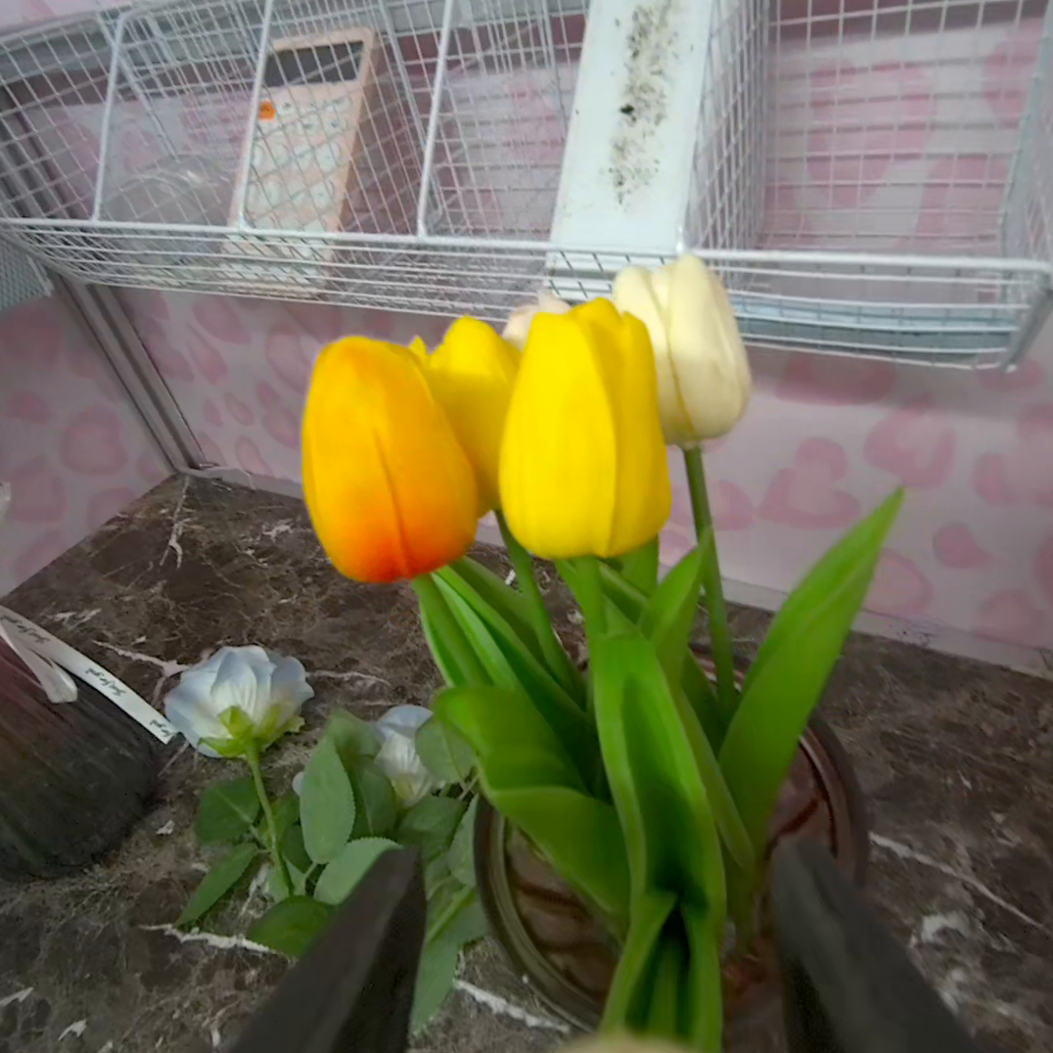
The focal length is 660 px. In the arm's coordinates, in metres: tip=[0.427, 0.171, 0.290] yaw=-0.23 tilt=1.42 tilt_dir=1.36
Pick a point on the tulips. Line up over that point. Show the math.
Tulips: at (577, 429)
Spot straight below the gripper: below the picture
Gap right in the picture ≈ 0.004 m
Gap up in the picture ≈ 0.049 m
Picture right, in the arm's axes = (cos(yaw), sin(yaw)) = (cos(-0.23), sin(-0.23)) = (0.974, -0.228)
Picture up, in the arm's axes = (-sin(yaw), cos(yaw)) = (0.228, 0.974)
Move = gap right × picture right + gap up × picture up = 0.004 × (0.974, -0.228) + 0.049 × (0.228, 0.974) = (0.015, 0.047) m
Goal = tip + move = (0.427, 0.171) + (0.015, 0.047) = (0.442, 0.218) m
Length of the move = √(0.015² + 0.047²) = 0.049 m
Lined up before the move (within 0.02 m)? 0.049 ≥ 0.02, so no
